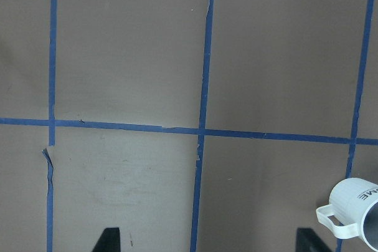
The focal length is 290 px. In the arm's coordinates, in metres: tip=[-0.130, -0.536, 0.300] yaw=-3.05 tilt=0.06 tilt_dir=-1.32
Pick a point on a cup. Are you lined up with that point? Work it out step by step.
Cup: pixel (362, 212)
Spot straight below the gripper: (194, 156)
Offset right in the image ≈ 0.215 m
Offset up in the image ≈ -0.065 m
Image right, in the arm's axes = (cos(yaw), sin(yaw)) = (cos(-3.05), sin(-3.05)) = (-0.996, -0.091)
Image up, in the arm's axes = (-sin(yaw), cos(yaw)) = (0.091, -0.996)
Move = offset right × image right + offset up × image up = 0.215 × (-0.996, -0.091) + (-0.065) × (0.091, -0.996) = (-0.220, 0.045) m
Goal = tip + move = (-0.130, -0.536) + (-0.220, 0.045) = (-0.350, -0.491) m
Distance to move = √((-0.220)² + 0.045²) = 0.225 m
Lined up (within 0.02 m)? 0.225 ≥ 0.02, so no
